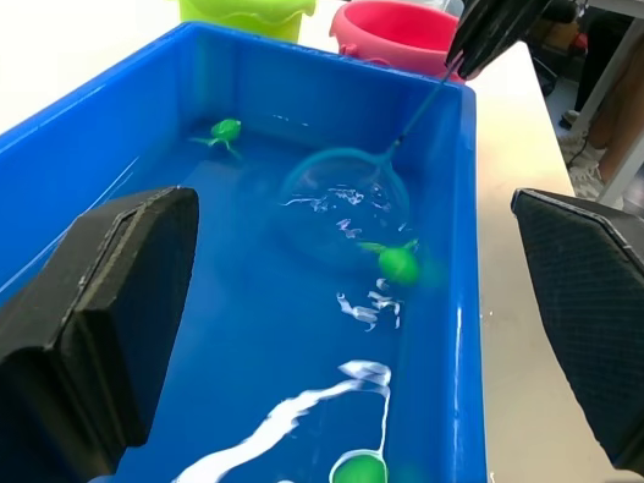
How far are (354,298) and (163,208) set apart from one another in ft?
0.546

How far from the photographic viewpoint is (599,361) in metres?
0.071

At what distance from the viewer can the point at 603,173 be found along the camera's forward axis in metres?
1.421

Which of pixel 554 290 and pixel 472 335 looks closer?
pixel 554 290

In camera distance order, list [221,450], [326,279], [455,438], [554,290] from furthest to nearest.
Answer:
[326,279] → [221,450] → [455,438] → [554,290]

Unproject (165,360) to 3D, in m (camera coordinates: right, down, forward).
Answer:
(-0.025, 0.019, 0.078)

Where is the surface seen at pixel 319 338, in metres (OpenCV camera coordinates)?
(-0.001, 0.043, 0.217)

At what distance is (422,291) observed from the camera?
211 millimetres

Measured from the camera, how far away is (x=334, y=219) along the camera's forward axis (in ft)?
0.900

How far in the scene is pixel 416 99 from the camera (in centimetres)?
28.5

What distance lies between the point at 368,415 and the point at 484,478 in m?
0.079

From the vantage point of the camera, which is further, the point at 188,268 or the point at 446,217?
the point at 446,217

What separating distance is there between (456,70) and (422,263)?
17.2 centimetres

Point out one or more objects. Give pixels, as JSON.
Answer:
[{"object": "net", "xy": [343, 186]}, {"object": "pink bucket", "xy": [398, 33]}]

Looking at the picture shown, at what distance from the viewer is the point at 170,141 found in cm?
31.1

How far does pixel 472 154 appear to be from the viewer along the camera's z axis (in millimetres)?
224

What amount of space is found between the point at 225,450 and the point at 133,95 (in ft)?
0.617

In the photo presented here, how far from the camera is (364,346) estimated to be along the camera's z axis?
0.705 ft
